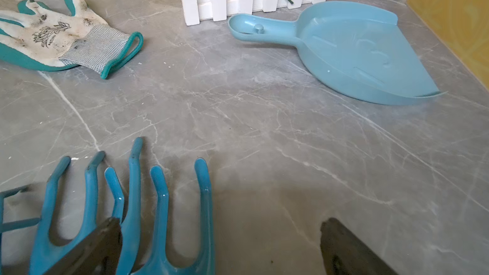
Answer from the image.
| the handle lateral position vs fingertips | right by 36 mm |
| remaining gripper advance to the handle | 180 mm |
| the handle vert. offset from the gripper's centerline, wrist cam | up by 56 mm |
